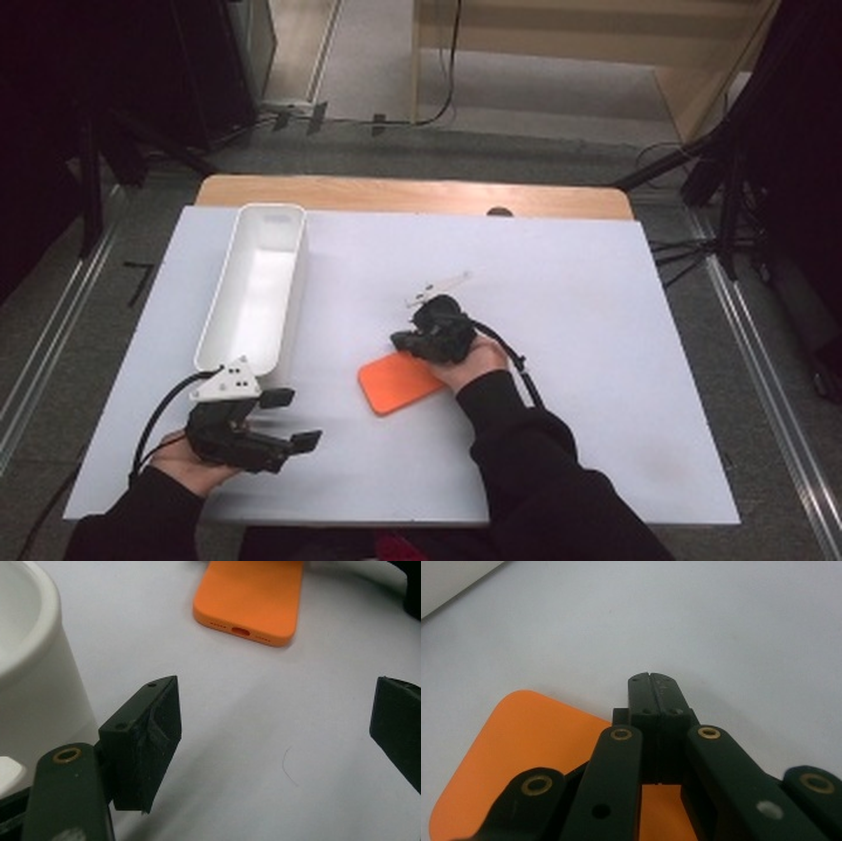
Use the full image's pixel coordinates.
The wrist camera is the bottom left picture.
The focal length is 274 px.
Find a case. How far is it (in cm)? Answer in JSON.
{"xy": [253, 591], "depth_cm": 20.3}
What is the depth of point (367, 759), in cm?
16.4
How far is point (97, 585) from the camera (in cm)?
18.7
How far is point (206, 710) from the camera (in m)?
0.156
